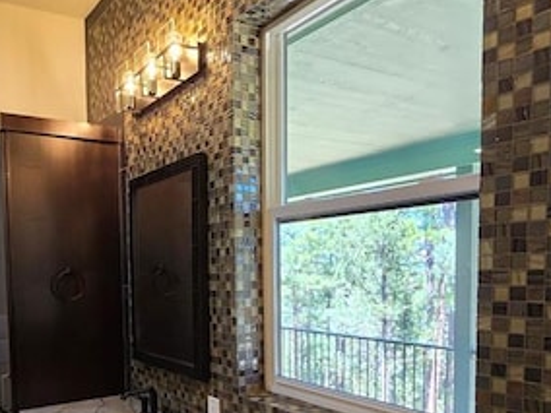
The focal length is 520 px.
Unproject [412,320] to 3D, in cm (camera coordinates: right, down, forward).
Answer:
(42, 39, 175)

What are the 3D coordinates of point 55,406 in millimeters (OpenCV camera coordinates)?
(-1092, 993, 2290)

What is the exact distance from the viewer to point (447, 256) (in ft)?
5.33

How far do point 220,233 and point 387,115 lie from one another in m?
0.79

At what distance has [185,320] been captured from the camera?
82.3 inches

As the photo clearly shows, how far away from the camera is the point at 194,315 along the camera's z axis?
2033 mm

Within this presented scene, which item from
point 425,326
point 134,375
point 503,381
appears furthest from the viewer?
point 134,375

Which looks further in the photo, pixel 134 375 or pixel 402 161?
pixel 134 375

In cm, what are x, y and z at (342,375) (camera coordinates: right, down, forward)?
(22, 58, 175)

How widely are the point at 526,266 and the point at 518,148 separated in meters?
0.24

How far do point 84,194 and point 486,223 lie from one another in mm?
1949

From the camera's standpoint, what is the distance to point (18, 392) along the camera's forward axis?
2.21m

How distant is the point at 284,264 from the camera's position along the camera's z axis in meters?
1.96

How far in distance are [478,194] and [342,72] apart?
0.93 metres

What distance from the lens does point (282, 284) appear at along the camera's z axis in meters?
1.95

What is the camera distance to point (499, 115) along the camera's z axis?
127 cm

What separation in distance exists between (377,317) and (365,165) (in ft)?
1.83

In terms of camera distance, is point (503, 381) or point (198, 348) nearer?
point (503, 381)

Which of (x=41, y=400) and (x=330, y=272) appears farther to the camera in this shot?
(x=41, y=400)

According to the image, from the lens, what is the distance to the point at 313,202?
1841mm

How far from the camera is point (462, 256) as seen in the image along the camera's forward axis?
157cm

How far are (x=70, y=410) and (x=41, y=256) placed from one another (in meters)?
0.78

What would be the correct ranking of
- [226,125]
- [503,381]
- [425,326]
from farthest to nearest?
[226,125]
[425,326]
[503,381]
